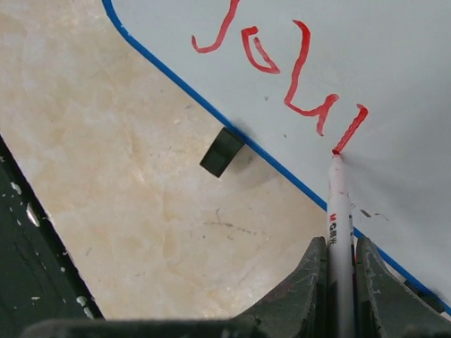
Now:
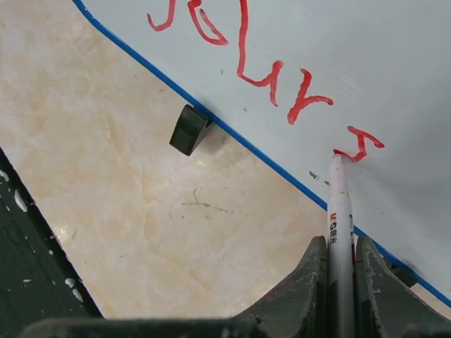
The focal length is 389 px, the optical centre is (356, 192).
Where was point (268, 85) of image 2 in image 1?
[316, 115]
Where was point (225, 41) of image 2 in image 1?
[276, 70]
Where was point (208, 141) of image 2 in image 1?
[235, 161]
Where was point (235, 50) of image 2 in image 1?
[287, 80]
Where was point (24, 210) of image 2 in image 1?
[36, 225]
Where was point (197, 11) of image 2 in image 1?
[251, 39]
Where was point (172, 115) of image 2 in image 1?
[199, 134]
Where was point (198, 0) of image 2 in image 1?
[254, 29]
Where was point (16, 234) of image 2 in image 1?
[26, 250]
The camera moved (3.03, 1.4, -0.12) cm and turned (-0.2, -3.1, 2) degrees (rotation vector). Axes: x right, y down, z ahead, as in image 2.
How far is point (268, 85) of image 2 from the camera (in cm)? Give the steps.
Match in image 1: (316, 115)
Lens distortion: small
Corrected for the turn = (316, 115) rotated by (0.2, 3.1, -2) degrees = (334, 115)
Disparity in x = 334 - 268 = 66 px
Pixels from centre = 334 - 356 = -22 px
Depth = (focal length · move right - pixels from centre · move ahead) / disparity = (389 · 3.03 - (-22) · (-0.12)) / 66 = (1178.67 - 2.64) / 66 = 1176.03 / 66 = 17.8 cm
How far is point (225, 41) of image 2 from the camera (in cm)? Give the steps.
Match in image 1: (276, 70)
Lens distortion: small
Corrected for the turn = (276, 70) rotated by (0.2, 3.1, -2) degrees = (293, 72)
Disparity in x = 293 - 225 = 68 px
Pixels from centre = 293 - 356 = -63 px
Depth = (focal length · move right - pixels from centre · move ahead) / disparity = (389 · 3.03 - (-63) · (-0.12)) / 68 = (1178.67 - 7.56) / 68 = 1171.11 / 68 = 17.2 cm
